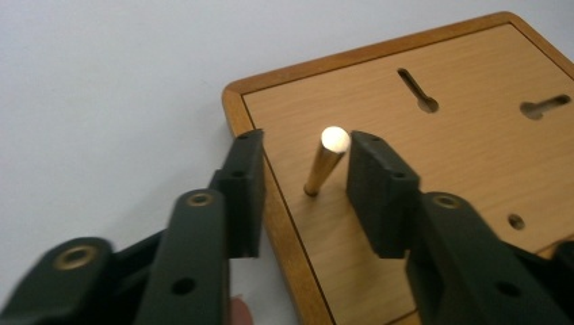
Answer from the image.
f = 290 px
The board at <460, 156> lies at roughly 109 mm from the camera.
The short brass peg at <325, 163> lies at roughly 81 mm from the camera.
The point at <60, 98> lies at roughly 151 mm from the camera.
The point at <187, 106> lies at roughly 152 mm from the camera.
